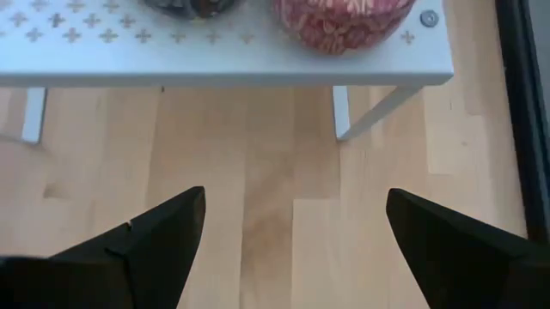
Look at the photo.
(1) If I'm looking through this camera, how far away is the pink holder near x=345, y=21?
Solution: 10.9 centimeters
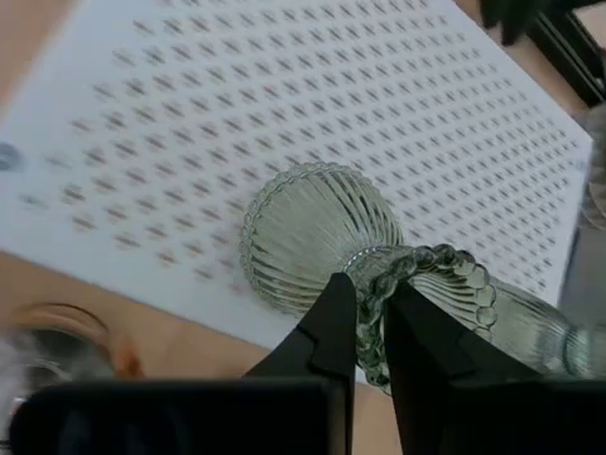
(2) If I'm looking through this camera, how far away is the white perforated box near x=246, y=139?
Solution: 18.5 centimeters
